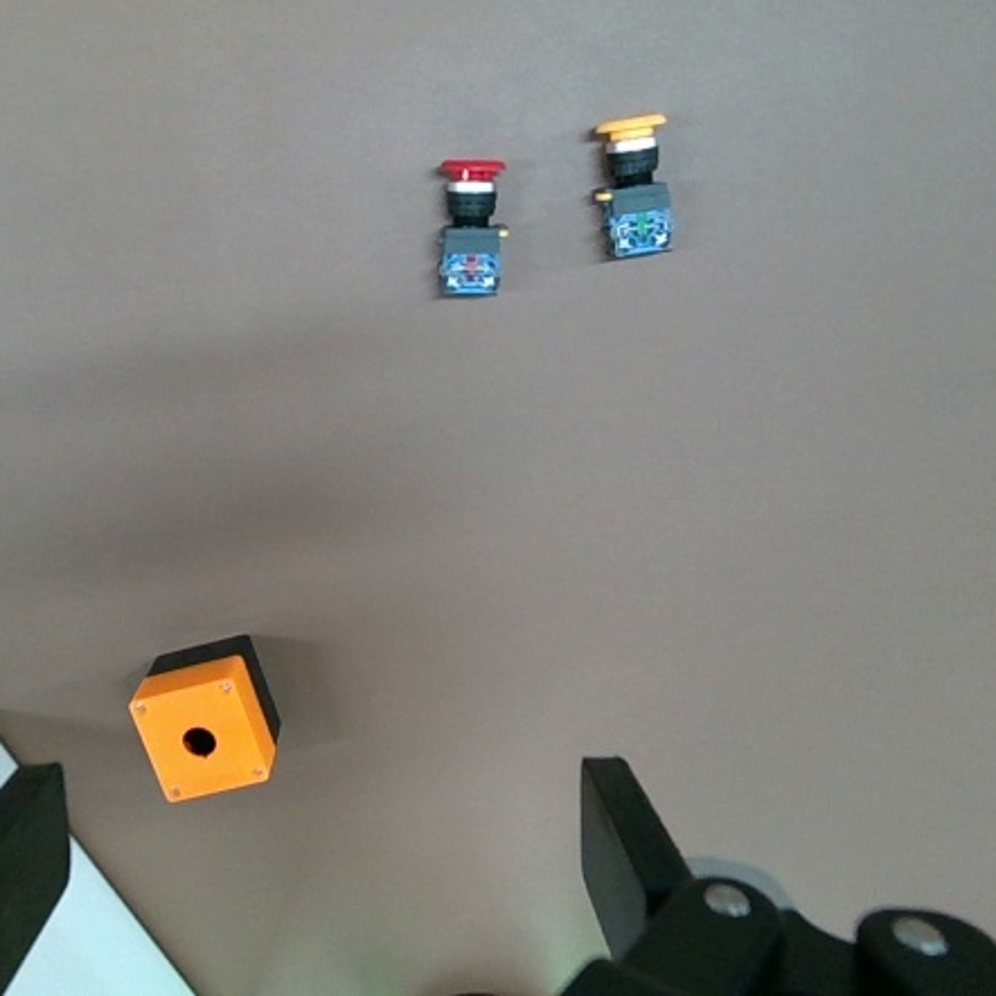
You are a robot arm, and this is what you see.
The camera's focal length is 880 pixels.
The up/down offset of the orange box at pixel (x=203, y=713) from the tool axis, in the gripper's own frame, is 14.9 cm down.
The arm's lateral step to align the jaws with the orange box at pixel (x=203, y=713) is 10.0 cm left.
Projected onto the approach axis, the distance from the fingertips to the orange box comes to 38.1 cm.
